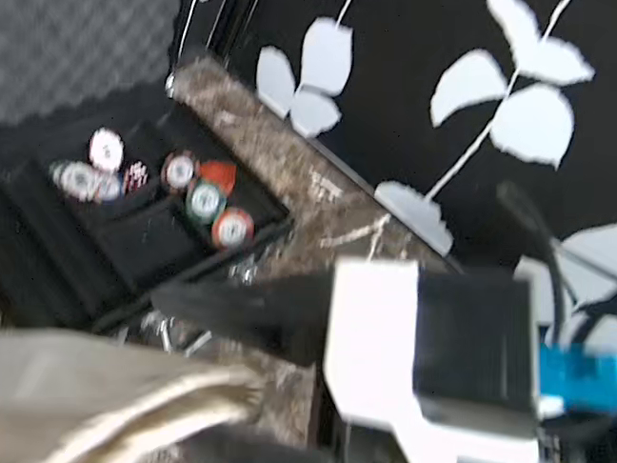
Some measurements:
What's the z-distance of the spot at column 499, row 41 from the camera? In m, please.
Roughly 0.742 m from the viewpoint.
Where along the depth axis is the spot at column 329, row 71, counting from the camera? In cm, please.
The depth is 85.9 cm.
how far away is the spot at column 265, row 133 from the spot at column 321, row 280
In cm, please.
Straight line: 55.3 cm.
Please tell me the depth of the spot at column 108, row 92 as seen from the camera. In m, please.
0.640 m or so.
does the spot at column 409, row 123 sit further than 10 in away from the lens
yes
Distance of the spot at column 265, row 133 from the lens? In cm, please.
79.0 cm or so.
